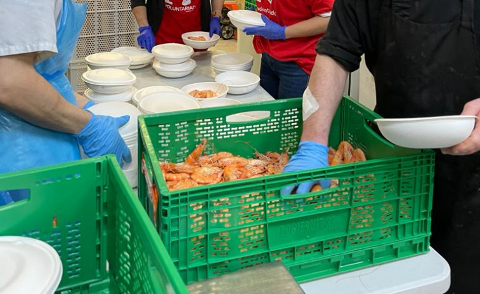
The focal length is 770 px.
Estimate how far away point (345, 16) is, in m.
2.062
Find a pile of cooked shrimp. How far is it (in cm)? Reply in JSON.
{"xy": [240, 166], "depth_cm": 196.5}
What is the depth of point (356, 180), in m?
1.686
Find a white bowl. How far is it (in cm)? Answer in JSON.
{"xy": [427, 131], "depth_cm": 163.0}
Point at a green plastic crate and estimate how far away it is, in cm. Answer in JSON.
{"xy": [293, 221], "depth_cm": 165.8}
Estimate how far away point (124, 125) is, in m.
2.201
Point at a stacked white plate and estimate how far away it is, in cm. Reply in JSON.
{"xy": [124, 133], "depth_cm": 219.5}
